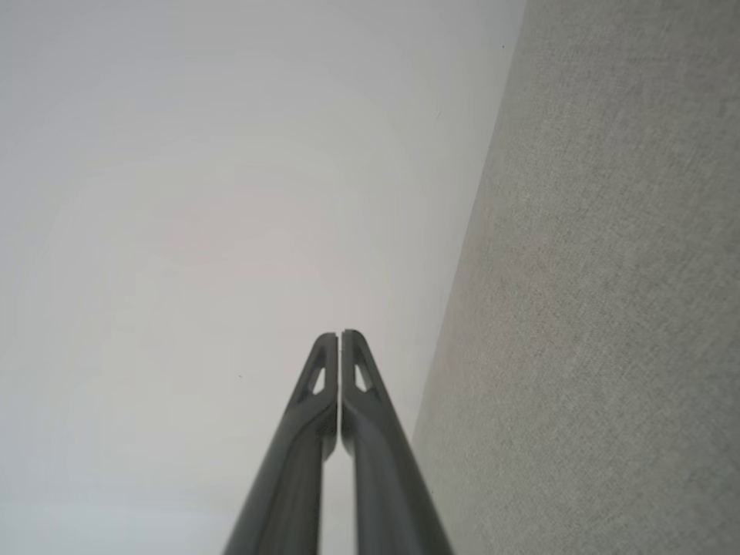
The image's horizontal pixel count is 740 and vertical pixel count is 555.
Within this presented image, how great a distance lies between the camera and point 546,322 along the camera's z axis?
0.816 feet

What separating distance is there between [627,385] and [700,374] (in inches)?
1.43

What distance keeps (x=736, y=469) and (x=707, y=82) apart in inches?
5.55

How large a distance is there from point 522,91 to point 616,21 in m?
0.10

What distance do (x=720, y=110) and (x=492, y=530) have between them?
304 millimetres

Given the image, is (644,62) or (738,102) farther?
(644,62)

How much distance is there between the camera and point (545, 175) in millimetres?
262

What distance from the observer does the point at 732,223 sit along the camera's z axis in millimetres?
142

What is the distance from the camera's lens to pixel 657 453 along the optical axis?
167 mm

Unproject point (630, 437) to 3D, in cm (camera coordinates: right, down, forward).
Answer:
(11.7, 7.2, 18.1)

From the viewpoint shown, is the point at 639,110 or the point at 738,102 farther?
the point at 639,110

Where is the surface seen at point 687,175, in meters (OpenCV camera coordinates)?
(0.125, -0.040, 0.159)

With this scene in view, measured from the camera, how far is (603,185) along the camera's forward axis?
0.21 meters

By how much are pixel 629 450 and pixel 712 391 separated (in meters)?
0.05

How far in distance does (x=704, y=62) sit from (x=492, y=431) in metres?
0.26

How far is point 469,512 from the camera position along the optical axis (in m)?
0.35

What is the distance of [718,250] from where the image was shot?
0.15m

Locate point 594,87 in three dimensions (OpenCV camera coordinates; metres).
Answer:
(0.122, -0.104, 0.217)

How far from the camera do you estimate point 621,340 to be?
189mm

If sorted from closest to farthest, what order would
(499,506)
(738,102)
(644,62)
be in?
(738,102), (644,62), (499,506)

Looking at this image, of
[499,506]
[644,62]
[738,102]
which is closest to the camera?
[738,102]

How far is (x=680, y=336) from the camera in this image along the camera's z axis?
0.524 ft
